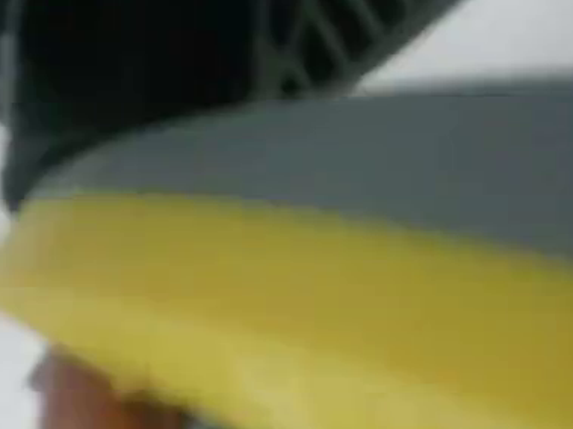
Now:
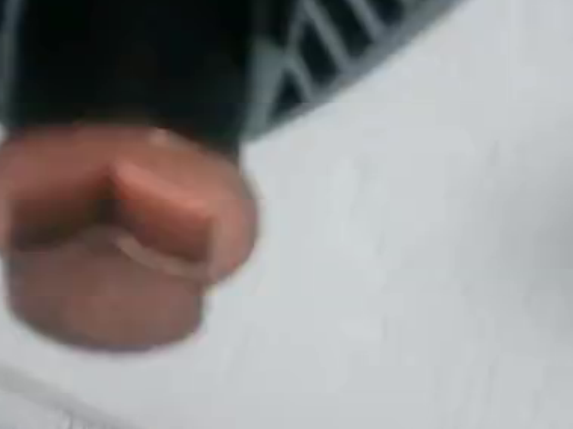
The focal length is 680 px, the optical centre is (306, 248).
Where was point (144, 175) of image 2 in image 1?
moved
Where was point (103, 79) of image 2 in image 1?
on the gripper
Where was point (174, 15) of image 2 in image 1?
on the gripper
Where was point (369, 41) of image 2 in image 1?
on the gripper
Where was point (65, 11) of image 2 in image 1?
on the gripper
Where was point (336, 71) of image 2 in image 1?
on the gripper
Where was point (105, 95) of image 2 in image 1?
on the gripper
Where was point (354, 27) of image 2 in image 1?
on the gripper
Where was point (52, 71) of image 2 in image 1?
on the gripper
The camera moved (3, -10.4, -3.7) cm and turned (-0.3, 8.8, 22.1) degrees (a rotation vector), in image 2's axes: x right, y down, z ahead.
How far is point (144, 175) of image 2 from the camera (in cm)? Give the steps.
In image 1: it moved, so can't triangulate
Depth by eye ≈ 6.6 cm
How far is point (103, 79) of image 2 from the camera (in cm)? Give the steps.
In image 1: it moves with the camera, so can't triangulate
Depth by eye ≈ 6.9 cm
